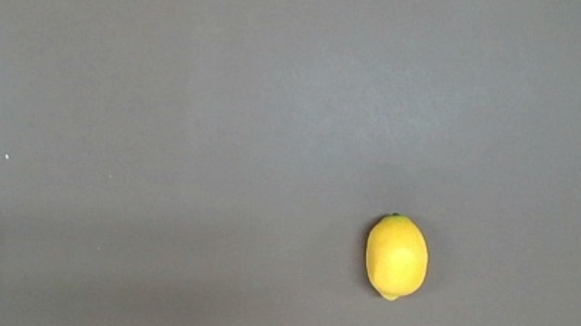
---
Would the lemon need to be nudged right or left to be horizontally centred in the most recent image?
left

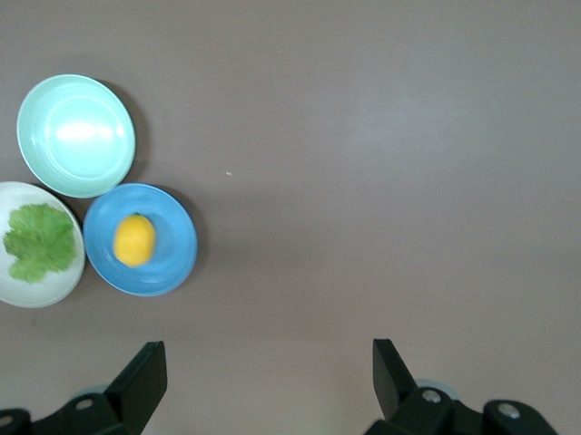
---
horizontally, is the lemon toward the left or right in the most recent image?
left

